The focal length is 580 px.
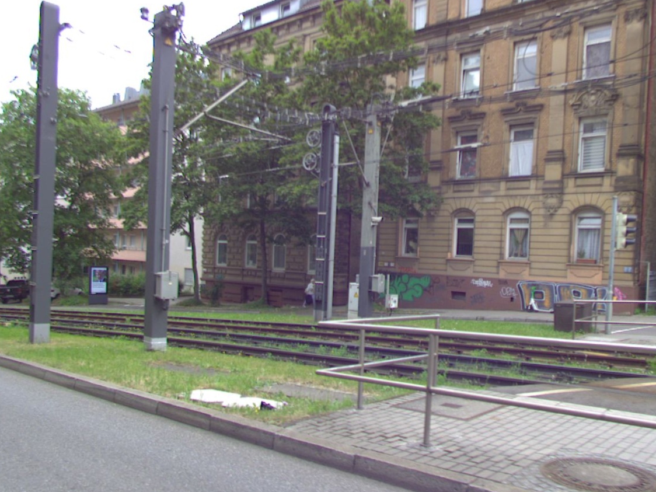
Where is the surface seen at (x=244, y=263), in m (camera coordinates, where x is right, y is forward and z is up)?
(-5.20, 37.16, -1.09)

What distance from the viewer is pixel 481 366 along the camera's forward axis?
906 centimetres

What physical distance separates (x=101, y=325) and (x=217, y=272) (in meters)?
17.8

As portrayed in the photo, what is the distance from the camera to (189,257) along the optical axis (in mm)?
46422

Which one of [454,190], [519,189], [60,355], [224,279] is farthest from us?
[224,279]

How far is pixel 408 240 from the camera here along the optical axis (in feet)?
98.6

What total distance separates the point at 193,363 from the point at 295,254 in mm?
23611

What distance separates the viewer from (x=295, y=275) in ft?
111

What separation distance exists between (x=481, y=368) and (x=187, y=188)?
90.3 feet

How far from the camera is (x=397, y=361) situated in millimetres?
10598

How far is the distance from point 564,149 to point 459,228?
5.80m

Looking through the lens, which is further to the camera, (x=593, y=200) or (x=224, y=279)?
(x=224, y=279)

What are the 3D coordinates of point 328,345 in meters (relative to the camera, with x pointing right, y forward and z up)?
(0.02, 13.23, -2.22)

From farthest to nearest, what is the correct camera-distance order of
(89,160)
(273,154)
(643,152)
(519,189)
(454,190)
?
(89,160) → (273,154) → (454,190) → (519,189) → (643,152)

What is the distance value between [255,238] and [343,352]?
84.6 ft

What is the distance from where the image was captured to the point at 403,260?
93.5 ft

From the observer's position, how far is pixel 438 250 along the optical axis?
89.1 ft

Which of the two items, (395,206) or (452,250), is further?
(452,250)

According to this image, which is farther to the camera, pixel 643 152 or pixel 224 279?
pixel 224 279

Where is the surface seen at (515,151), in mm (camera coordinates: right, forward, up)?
(8159, 24987, 3993)

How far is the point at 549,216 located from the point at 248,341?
49.8 ft

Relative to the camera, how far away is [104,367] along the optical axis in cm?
931

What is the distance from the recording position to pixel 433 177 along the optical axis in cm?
2735
